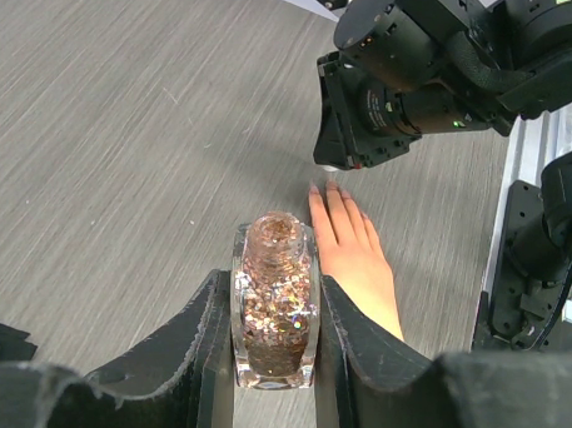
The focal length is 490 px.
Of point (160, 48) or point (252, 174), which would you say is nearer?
point (252, 174)

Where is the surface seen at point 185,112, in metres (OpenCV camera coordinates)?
(-0.110, -0.112, 0.543)

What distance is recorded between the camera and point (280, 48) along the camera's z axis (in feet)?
2.050

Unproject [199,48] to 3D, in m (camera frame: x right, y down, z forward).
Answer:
(-0.105, -0.201, 0.598)

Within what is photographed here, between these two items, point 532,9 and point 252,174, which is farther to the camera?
point 252,174

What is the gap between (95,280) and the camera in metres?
0.425

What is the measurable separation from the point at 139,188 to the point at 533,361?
1.564 feet

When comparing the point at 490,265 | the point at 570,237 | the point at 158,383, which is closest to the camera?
the point at 158,383

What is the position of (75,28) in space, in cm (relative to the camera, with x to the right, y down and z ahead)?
(-24.8, -21.9, 58.0)

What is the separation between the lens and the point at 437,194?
0.546 metres

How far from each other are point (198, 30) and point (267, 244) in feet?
1.852

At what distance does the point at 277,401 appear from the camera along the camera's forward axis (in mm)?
399

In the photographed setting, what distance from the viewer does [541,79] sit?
27.5cm

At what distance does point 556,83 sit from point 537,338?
0.282 m

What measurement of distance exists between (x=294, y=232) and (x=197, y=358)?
0.041m

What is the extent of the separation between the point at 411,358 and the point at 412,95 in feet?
0.950

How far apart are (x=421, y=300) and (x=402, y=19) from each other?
0.913 ft

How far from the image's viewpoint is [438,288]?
48.3 centimetres

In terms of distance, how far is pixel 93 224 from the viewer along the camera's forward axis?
1.485 ft

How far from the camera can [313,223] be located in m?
0.473

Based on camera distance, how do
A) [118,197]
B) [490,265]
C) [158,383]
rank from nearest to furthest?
[158,383] < [118,197] < [490,265]

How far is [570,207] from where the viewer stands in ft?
1.326

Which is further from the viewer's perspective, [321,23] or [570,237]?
[321,23]
